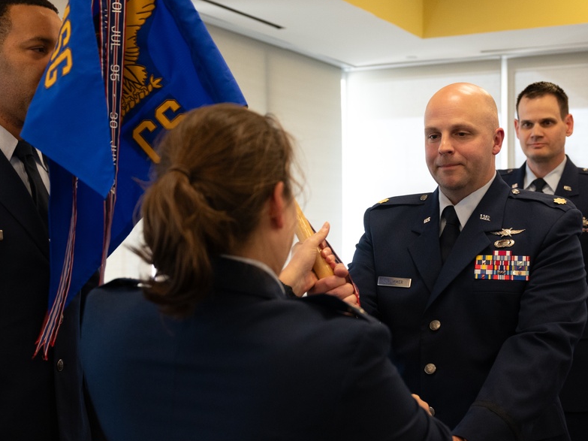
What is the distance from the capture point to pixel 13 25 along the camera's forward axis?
175 cm

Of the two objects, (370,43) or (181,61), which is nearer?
(181,61)

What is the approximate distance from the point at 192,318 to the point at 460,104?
1.13 m

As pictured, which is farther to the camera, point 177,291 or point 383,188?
point 383,188

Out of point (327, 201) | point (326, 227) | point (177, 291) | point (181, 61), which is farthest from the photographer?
point (327, 201)

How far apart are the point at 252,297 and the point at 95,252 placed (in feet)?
2.53

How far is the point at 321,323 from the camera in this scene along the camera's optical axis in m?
1.01

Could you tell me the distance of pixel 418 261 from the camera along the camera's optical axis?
1.94m

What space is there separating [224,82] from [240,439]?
3.30 ft

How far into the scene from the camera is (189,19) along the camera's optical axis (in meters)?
1.83

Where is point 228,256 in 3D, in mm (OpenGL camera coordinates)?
(-90, -50, -1060)

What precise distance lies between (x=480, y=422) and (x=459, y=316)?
0.32 m

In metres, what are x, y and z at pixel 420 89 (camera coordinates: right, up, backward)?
(1.11, 1.15, -6.73)

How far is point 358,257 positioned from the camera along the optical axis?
2.09 metres

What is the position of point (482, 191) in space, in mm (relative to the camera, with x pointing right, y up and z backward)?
(480, 73, -1957)

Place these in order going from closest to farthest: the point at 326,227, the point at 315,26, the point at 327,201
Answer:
1. the point at 326,227
2. the point at 315,26
3. the point at 327,201

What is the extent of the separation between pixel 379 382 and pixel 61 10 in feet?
11.6

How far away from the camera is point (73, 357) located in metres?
1.81

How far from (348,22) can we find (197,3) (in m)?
1.11

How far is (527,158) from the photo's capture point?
325 centimetres

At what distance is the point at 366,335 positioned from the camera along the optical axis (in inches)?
39.2

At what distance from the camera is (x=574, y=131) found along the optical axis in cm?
610

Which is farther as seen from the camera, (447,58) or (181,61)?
(447,58)
